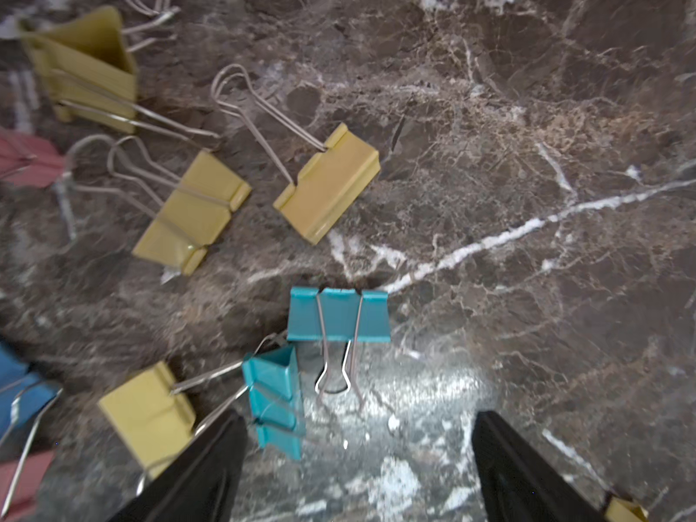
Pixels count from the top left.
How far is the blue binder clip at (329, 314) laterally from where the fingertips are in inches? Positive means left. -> 0.6
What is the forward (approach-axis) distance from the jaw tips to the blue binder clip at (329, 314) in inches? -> 2.3
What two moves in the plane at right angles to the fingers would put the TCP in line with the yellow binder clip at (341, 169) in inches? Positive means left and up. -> [0.3, 2.4]
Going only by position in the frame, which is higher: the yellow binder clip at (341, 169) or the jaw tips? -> the yellow binder clip at (341, 169)
